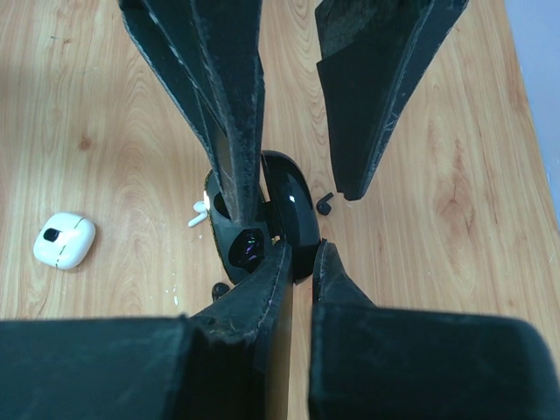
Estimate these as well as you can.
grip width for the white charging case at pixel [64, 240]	0.046 m.
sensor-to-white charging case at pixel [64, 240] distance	0.357 m.
